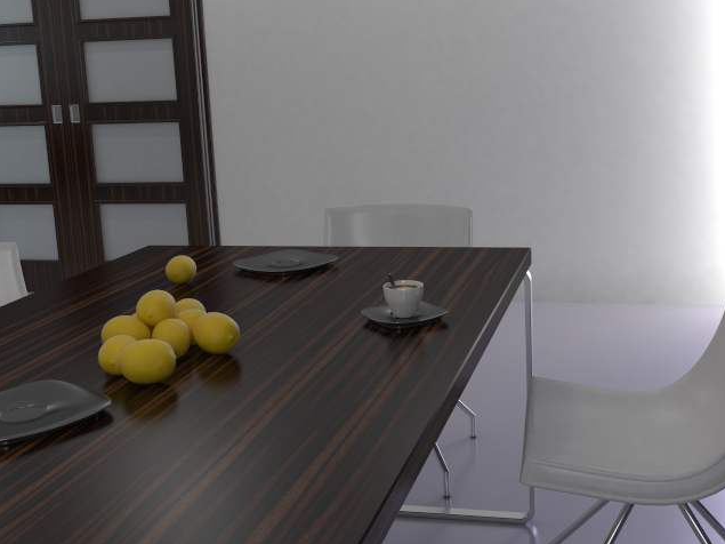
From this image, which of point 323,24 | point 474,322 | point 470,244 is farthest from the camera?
point 323,24

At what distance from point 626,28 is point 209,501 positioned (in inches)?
160

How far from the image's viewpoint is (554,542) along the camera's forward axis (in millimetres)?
2507

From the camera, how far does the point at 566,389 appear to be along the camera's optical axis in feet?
7.94

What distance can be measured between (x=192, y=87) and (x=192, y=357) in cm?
384

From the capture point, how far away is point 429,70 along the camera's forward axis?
510cm

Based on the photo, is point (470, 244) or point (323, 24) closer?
point (470, 244)

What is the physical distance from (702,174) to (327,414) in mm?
3780

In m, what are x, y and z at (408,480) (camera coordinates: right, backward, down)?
(0.06, -1.36, 0.28)

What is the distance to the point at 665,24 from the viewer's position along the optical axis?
4.74 metres

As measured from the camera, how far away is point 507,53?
4.97m

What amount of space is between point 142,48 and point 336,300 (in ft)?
12.2

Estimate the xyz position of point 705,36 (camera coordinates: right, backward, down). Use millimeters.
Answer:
(1629, -4703, -1121)

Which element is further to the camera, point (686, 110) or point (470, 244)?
point (686, 110)

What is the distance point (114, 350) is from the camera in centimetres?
176

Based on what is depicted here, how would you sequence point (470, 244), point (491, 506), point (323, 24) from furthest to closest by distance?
point (323, 24), point (470, 244), point (491, 506)

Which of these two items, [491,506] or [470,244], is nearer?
[491,506]

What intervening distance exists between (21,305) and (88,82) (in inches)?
141

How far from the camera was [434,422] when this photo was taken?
152cm

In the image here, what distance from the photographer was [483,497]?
3.02 metres

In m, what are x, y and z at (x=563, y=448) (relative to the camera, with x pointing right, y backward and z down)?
(0.43, -2.15, 0.37)

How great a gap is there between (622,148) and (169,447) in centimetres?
390

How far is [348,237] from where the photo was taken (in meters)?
3.43
